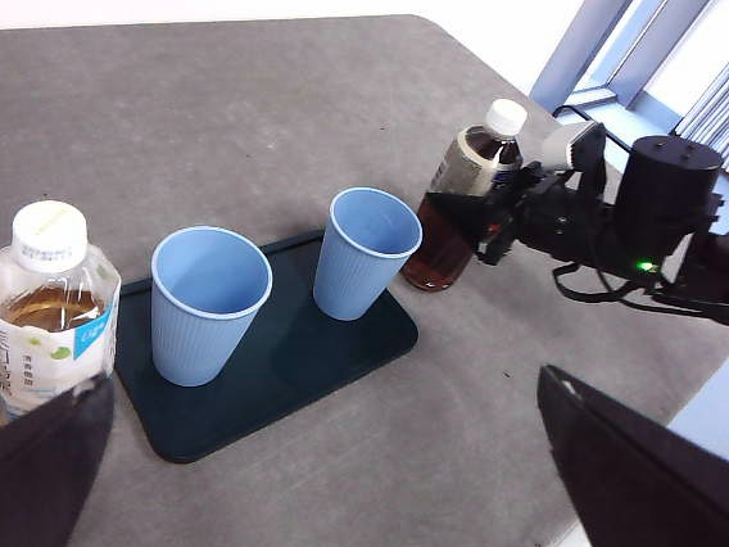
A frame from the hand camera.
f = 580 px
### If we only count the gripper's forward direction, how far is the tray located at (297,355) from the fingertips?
13.5 in

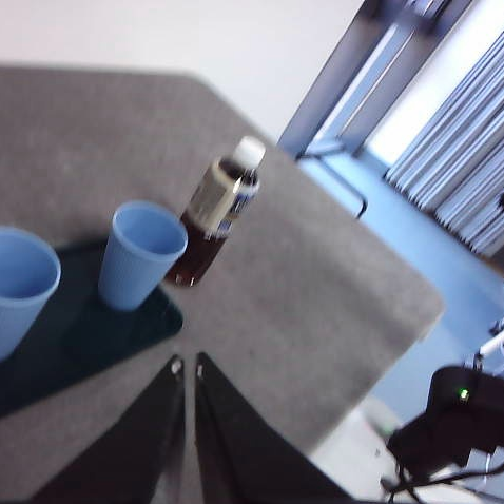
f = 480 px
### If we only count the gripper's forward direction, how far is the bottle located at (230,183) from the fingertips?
16.1 in

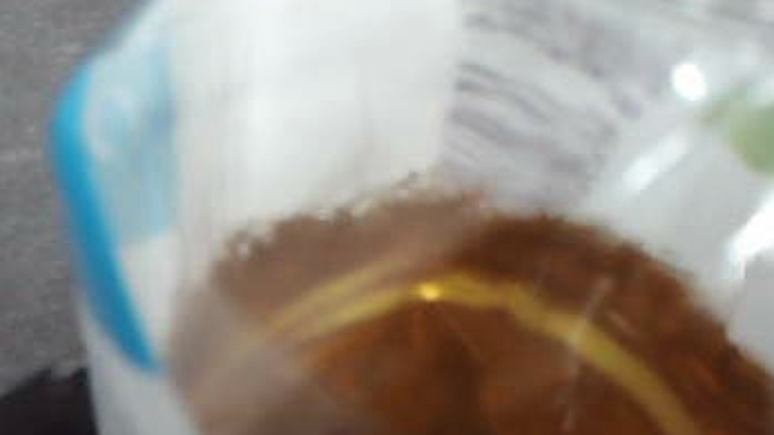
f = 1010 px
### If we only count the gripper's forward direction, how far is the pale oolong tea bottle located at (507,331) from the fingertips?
5.2 in

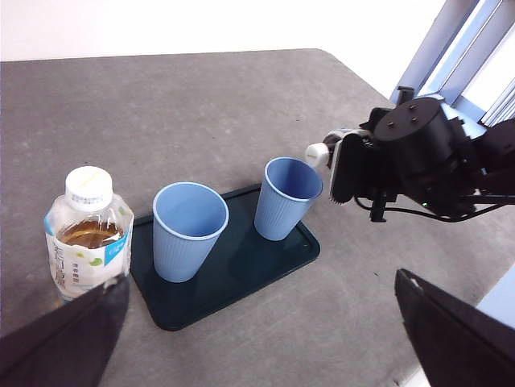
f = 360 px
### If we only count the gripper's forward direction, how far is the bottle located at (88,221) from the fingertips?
5.7 in

